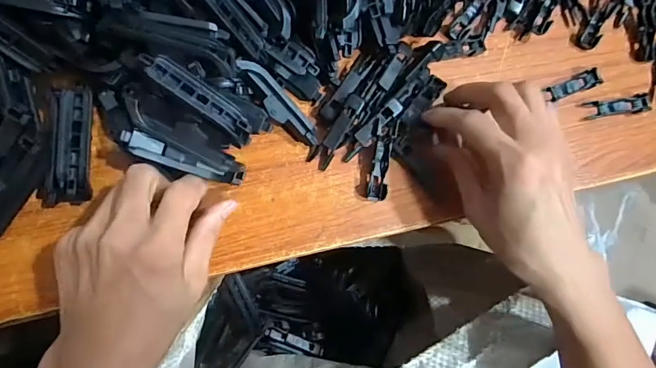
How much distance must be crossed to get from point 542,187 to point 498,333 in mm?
147

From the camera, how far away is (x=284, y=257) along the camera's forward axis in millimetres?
285

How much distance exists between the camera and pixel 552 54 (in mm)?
336

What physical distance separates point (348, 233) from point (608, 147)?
0.705ft

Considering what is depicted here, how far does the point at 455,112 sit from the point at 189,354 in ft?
1.01

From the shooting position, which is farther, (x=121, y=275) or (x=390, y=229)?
(x=390, y=229)

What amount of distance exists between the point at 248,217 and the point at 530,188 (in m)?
0.17

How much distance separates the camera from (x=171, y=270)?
8.52 inches

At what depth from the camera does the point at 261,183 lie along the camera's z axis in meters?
0.29

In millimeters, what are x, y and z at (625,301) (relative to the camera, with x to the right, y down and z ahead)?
(602, 238, 863)

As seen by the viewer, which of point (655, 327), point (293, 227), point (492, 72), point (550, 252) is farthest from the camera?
point (655, 327)

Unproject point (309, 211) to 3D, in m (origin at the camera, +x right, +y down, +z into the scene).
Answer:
(-0.012, 0.019, 0.292)

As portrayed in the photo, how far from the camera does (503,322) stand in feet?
1.12

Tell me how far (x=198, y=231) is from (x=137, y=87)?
98 millimetres

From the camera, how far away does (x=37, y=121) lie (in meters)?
0.27

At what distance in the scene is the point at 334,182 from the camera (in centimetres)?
29.7

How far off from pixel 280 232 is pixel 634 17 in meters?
0.33

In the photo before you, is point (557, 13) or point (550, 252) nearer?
point (550, 252)

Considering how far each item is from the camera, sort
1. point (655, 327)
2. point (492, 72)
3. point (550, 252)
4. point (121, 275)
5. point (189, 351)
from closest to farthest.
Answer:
point (121, 275) → point (550, 252) → point (492, 72) → point (189, 351) → point (655, 327)

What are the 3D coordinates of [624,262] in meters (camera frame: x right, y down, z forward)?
(0.727, 0.194, 1.045)

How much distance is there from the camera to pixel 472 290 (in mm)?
405

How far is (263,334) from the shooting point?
0.43 metres

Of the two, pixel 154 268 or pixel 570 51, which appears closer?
pixel 154 268
